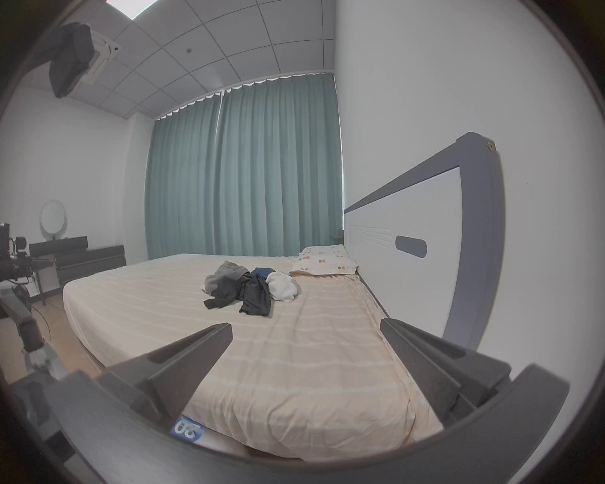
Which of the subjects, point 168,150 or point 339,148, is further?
point 168,150

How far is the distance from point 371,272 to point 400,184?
394mm

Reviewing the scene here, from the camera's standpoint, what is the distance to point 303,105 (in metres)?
1.75

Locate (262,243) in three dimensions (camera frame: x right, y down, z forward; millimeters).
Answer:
(-499, 17, 2013)

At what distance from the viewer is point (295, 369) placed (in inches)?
12.24

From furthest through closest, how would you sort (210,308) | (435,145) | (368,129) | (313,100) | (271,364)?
(313,100)
(368,129)
(210,308)
(271,364)
(435,145)

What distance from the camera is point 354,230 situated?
1063mm

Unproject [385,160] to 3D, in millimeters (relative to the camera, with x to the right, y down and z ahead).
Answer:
(296, -289, 504)

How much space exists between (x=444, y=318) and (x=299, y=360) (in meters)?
0.32

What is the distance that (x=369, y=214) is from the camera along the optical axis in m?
0.71

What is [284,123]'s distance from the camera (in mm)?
1809

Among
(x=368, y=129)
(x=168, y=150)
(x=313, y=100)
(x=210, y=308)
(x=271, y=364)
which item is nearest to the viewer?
(x=271, y=364)

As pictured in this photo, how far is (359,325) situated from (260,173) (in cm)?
195.9

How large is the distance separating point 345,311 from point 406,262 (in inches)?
11.99

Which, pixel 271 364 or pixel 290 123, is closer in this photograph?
pixel 271 364

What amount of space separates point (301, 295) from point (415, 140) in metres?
0.70

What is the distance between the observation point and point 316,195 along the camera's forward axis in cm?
188.7

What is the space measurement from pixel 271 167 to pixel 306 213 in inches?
28.63

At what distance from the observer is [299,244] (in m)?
1.97

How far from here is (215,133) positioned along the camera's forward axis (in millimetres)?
1920

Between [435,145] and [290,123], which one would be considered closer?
[435,145]

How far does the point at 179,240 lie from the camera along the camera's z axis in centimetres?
218.1

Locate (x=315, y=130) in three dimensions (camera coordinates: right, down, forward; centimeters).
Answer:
(17.6, -138.4, 178.4)
